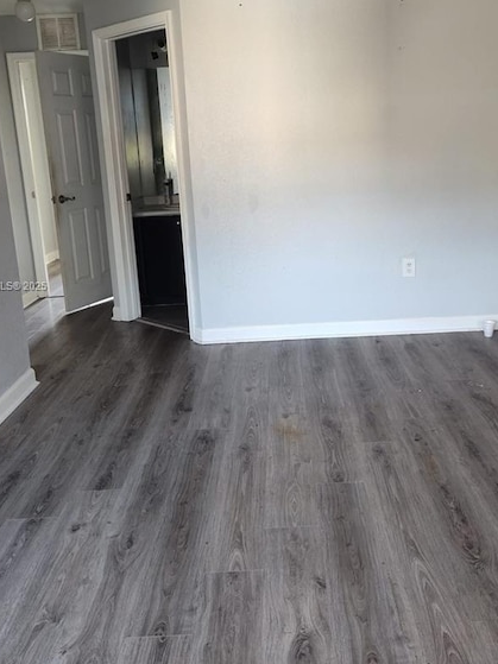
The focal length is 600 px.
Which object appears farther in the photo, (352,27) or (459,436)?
(352,27)

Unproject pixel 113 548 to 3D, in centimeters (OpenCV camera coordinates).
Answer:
(-44, 70, 203)

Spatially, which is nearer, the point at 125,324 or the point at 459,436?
the point at 459,436

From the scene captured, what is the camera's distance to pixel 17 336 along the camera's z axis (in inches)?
128

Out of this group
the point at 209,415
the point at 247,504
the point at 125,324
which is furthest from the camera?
the point at 125,324

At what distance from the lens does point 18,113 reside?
553 cm

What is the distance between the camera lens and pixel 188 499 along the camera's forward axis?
2.27m

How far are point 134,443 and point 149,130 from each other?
3826 mm

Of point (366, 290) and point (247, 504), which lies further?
point (366, 290)

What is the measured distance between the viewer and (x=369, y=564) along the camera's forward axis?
6.12 ft

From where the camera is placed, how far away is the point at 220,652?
1601 mm

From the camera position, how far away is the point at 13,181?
18.4 feet

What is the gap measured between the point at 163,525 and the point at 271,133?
94.5 inches

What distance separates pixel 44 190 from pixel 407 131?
406 centimetres

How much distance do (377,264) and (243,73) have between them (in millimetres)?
1440

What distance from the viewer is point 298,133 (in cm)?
355

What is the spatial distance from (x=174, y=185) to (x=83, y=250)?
1.25 m

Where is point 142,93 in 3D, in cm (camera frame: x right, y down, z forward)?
(-100, -225, 551)

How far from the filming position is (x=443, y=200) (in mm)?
3646

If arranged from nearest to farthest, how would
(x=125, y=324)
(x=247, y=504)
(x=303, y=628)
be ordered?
(x=303, y=628), (x=247, y=504), (x=125, y=324)

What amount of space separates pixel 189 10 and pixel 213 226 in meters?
1.27

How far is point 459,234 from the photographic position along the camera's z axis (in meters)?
3.71

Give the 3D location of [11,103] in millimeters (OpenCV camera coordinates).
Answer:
(-2186, -2106, 5445)
